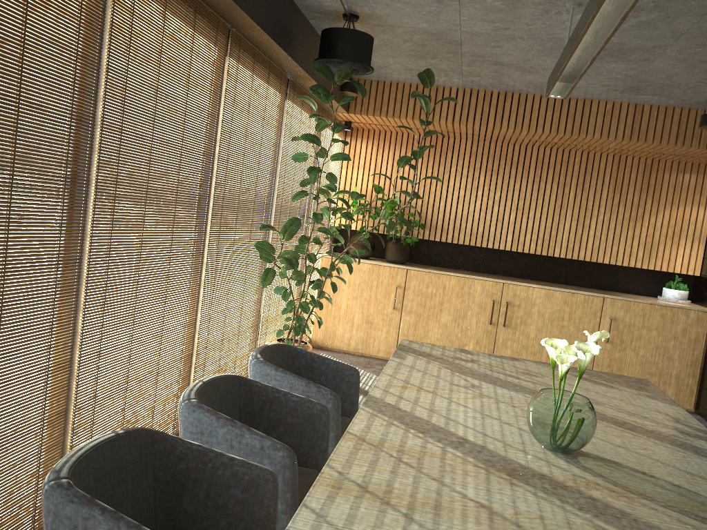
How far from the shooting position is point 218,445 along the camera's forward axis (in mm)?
2661

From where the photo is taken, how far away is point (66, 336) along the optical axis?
10.0 ft

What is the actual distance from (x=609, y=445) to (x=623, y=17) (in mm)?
1970

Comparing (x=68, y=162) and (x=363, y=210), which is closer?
(x=68, y=162)

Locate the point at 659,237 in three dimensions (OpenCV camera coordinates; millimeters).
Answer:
(3977, -355, 7970)

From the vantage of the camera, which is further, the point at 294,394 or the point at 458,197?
the point at 458,197

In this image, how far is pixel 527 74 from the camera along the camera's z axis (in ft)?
20.6

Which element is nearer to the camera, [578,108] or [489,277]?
[578,108]

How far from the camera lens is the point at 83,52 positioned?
2879 mm

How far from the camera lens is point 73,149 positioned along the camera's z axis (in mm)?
3041

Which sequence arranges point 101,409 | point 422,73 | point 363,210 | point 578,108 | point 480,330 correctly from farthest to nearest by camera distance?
point 363,210
point 480,330
point 578,108
point 422,73
point 101,409

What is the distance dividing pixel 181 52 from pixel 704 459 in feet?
11.8

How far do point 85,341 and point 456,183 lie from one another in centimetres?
610

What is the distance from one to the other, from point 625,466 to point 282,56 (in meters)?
4.01

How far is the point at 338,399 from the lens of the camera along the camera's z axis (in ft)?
11.3

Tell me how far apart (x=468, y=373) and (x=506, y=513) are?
1919 millimetres

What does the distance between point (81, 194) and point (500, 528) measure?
248 cm

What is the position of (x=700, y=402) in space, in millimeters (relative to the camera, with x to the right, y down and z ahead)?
(4162, 1652, 7345)

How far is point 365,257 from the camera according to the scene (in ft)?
27.2

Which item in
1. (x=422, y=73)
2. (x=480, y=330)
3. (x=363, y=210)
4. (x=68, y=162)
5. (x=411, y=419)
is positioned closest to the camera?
(x=411, y=419)

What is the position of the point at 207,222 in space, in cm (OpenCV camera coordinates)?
(-109, -32, 457)

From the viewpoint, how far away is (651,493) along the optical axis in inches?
91.9

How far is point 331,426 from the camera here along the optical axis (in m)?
3.48
